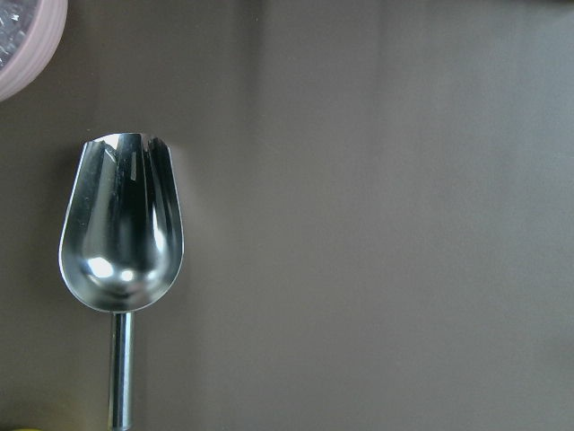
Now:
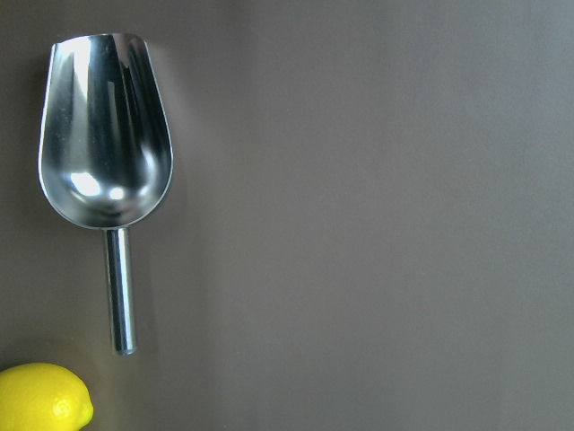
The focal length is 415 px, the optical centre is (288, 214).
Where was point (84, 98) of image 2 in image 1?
[107, 188]
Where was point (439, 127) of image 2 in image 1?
[418, 232]
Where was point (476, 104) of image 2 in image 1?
[450, 215]
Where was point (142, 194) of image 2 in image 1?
[150, 277]
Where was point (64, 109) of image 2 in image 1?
[87, 198]
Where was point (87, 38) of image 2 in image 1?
[116, 136]
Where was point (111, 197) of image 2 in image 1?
[122, 278]
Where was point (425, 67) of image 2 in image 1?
[408, 181]
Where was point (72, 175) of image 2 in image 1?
[88, 257]
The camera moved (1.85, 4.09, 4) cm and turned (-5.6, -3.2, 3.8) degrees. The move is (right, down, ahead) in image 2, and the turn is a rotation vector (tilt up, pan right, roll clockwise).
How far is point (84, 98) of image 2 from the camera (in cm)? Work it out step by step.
In image 1: (107, 188)
Lens distortion: small
Without the rotation = (107, 188) rotated by (5.6, 3.2, -3.8) degrees = (130, 159)
Disparity in y = 159 - 98 = 61 px
Pixels from centre = 159 - 214 = -55 px
Depth = (focal length * move down - pixels from centre * move ahead) / disparity = (415 * 4.09 - (-55) * 4) / 61 = (1697.35 - (-220)) / 61 = 1917.35 / 61 = 31.4 cm
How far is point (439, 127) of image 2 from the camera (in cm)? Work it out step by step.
In image 1: (418, 232)
Lens distortion: small
Without the rotation = (418, 232) rotated by (5.6, 3.2, -3.8) degrees = (444, 182)
Disparity in y = 182 - 127 = 55 px
Pixels from centre = 182 - 214 = -32 px
Depth = (focal length * move down - pixels from centre * move ahead) / disparity = (415 * 4.09 - (-32) * 4) / 55 = (1697.35 - (-128)) / 55 = 1825.35 / 55 = 33.2 cm
